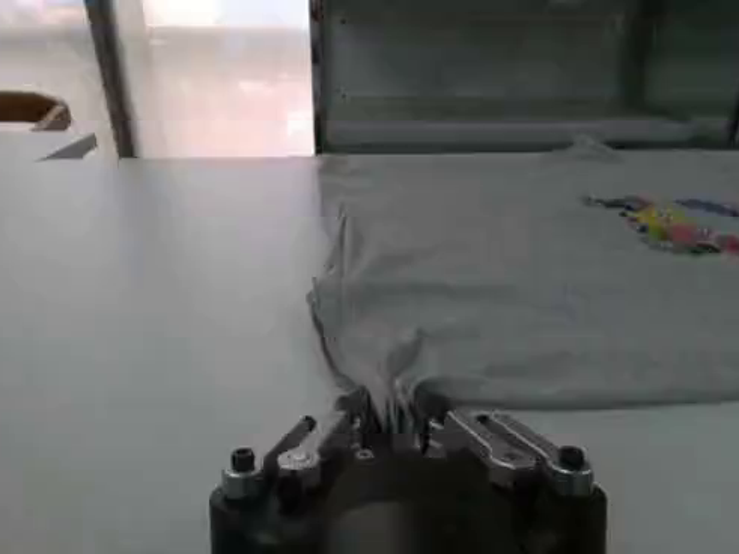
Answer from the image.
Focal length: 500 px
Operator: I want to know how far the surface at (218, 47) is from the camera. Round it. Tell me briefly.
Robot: The surface at (218, 47) lies at roughly 161 centimetres from the camera.
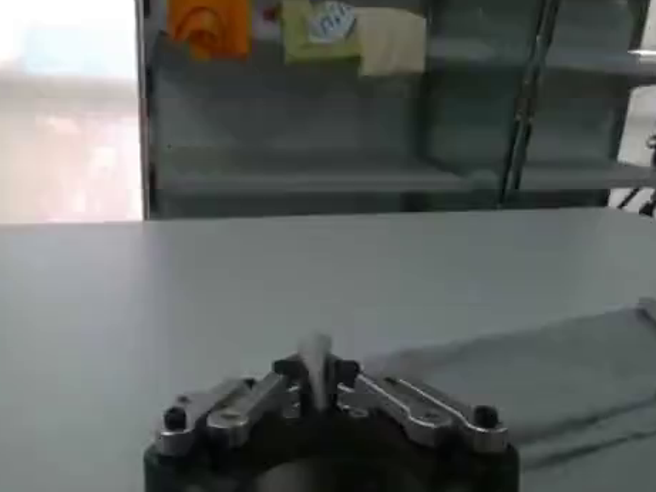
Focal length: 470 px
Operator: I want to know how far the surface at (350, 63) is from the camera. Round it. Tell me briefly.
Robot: The surface at (350, 63) lies at roughly 116 centimetres from the camera.
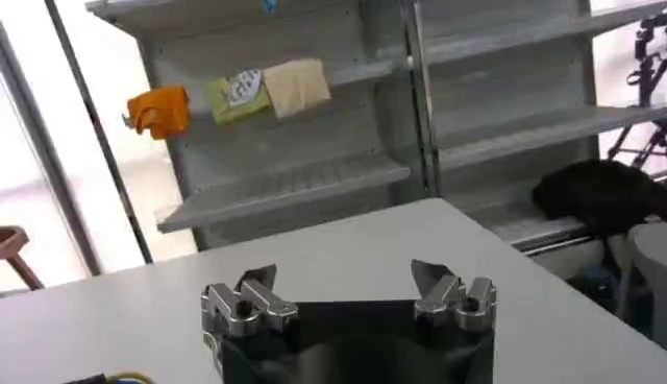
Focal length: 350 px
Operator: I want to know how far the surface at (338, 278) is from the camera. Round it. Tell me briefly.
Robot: The surface at (338, 278) lies at roughly 48 centimetres from the camera.
